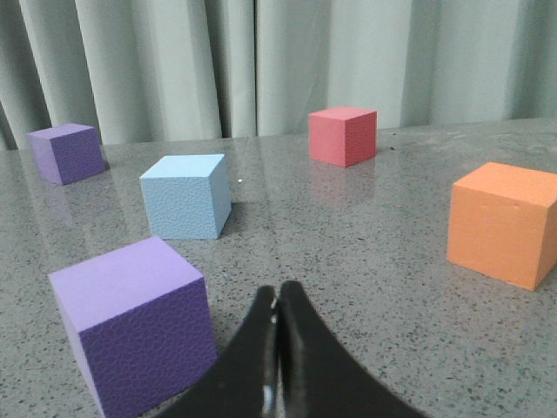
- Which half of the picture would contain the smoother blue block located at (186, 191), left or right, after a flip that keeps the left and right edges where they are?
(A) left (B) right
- (A)
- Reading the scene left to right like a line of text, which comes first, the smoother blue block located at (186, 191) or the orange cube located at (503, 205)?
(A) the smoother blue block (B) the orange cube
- (A)
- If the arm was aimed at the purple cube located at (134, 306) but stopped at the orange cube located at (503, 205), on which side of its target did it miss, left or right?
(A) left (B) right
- (B)
